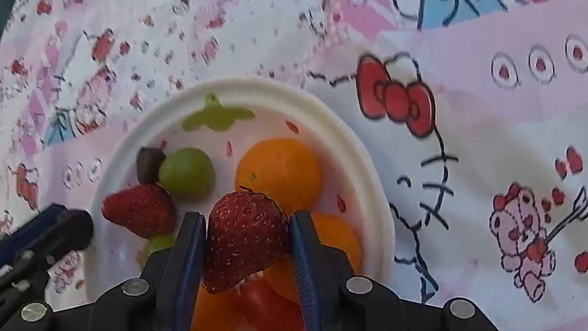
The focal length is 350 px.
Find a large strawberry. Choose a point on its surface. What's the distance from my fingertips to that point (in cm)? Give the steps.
Where the fingertips would meet: at (250, 229), depth ≈ 12.9 cm
Large strawberry: at (244, 240), depth ≈ 11.6 cm
Ahead = object depth - fingertip depth = 11.6 - 12.9 = -1.3 cm
Right of the fingertips ≈ -0.2 cm
Down from the fingertips ≈ 0.0 cm
Distance = sqrt(ahead^2 + right^2 + down^2) = sqrt((-1.3)^2 + (-0.2)^2 + 0.0^2) = 1.3 cm
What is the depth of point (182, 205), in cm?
21.2
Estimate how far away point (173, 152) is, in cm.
20.8
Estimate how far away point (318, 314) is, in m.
0.073
